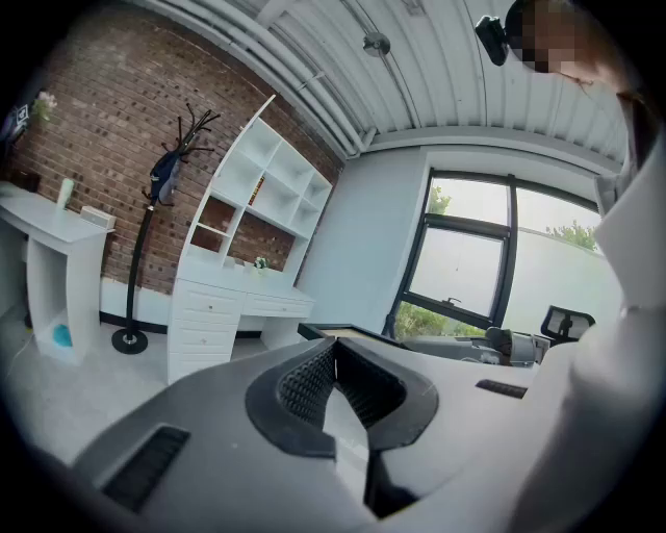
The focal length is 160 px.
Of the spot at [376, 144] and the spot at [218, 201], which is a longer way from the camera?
spot at [376, 144]
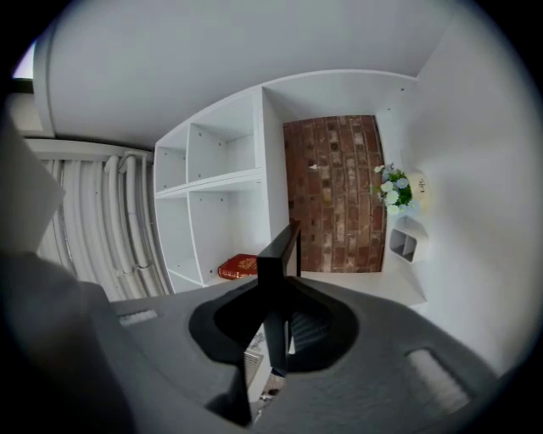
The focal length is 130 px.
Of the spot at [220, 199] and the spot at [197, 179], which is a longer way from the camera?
spot at [220, 199]
